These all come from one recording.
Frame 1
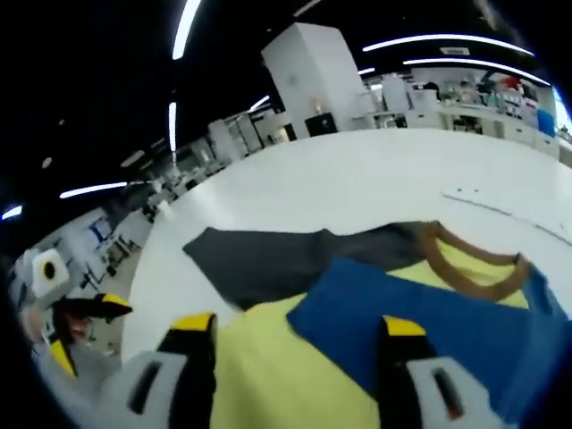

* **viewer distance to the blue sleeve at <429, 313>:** 10.2cm.
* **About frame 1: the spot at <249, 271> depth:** 23.3cm.
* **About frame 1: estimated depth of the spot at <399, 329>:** 8.1cm.
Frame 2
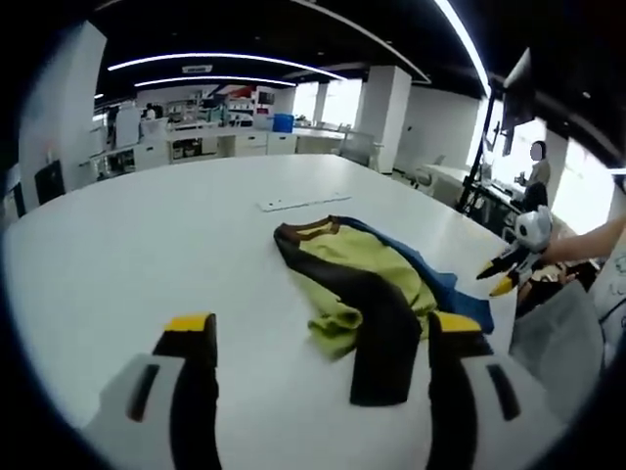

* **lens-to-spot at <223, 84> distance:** 476.0cm.
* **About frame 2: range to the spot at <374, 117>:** 396.6cm.
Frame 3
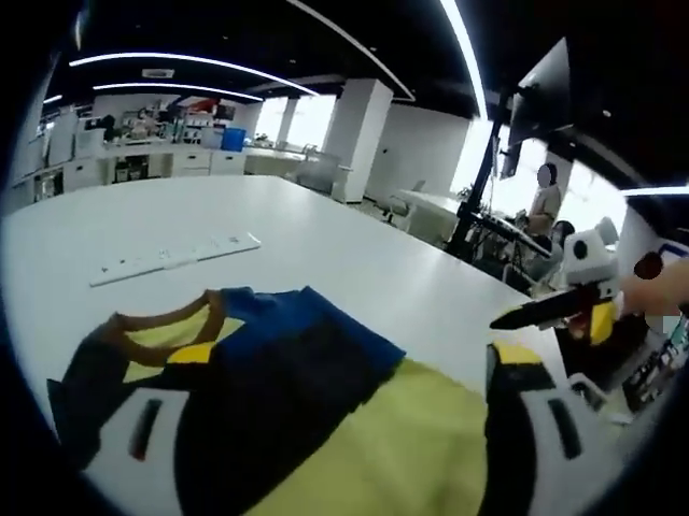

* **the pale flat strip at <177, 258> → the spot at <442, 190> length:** 483.7cm.
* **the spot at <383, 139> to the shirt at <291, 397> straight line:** 544.4cm.
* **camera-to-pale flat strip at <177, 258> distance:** 25.4cm.
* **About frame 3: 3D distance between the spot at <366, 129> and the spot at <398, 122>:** 119.5cm.
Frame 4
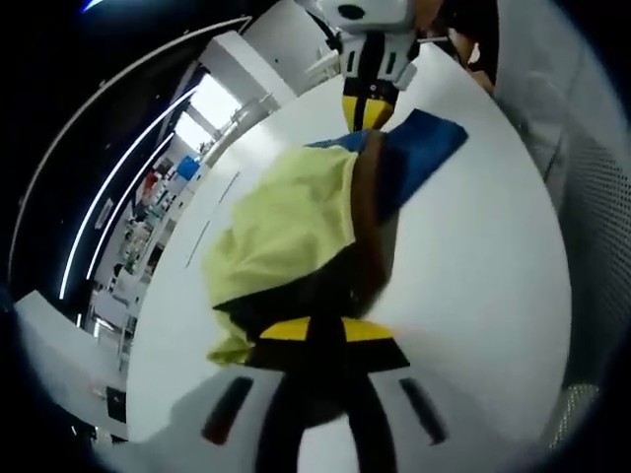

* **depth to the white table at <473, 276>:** 9.8cm.
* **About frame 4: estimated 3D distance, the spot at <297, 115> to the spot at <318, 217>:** 48.9cm.
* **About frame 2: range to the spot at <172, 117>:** 392.7cm.
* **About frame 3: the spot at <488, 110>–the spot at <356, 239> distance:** 457.9cm.
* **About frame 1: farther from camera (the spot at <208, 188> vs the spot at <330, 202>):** The spot at <208, 188>.
